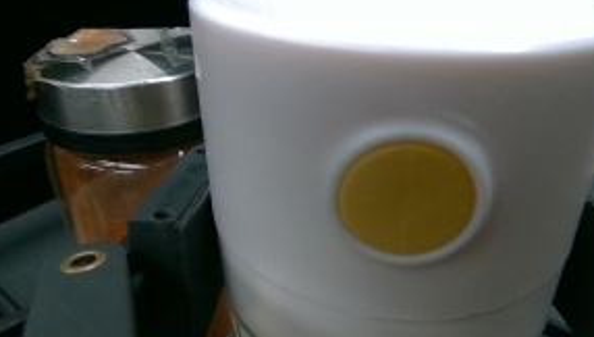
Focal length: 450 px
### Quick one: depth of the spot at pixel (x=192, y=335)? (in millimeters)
78

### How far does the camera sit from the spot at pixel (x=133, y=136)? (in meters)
0.133

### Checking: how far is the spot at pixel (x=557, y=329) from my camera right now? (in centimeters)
18.2

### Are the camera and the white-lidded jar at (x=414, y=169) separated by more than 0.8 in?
yep

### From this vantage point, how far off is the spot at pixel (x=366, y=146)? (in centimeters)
4.8

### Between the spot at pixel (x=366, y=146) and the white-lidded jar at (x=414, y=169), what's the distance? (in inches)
0.2

